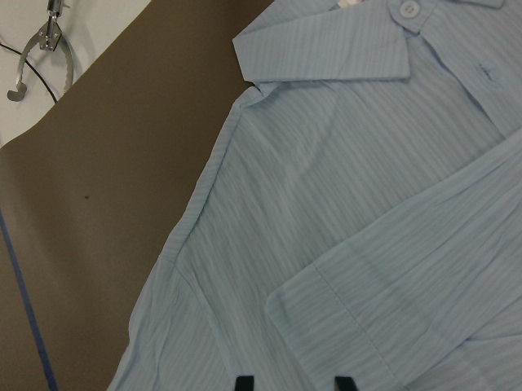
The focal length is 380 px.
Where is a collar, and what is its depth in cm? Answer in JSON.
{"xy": [299, 40], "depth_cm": 28.1}
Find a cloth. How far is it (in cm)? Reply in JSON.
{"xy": [370, 107], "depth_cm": 25.5}
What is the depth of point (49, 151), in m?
0.390
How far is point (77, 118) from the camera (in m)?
0.377
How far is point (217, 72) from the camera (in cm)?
31.2
